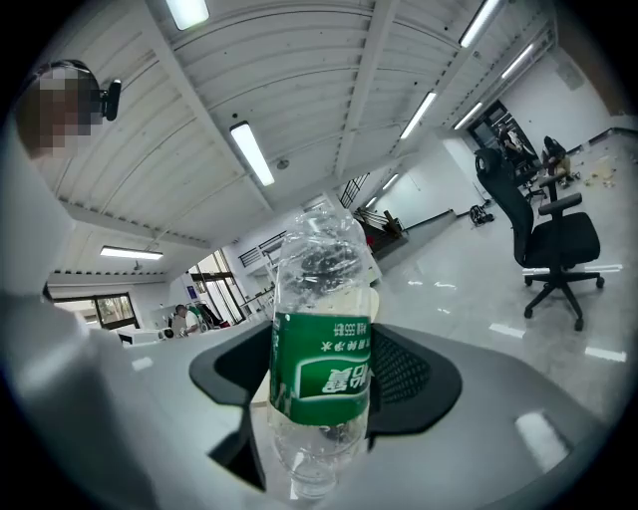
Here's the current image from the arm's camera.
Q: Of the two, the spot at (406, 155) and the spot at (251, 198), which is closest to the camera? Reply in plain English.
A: The spot at (251, 198) is closer.
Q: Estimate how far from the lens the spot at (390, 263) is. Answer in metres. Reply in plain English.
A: Looks like 3.69 meters.
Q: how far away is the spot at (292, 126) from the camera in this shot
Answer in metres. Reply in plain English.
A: I'd estimate 1.76 meters.
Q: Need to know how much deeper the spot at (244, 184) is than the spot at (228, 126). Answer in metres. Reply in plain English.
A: Estimated 1.12 meters.
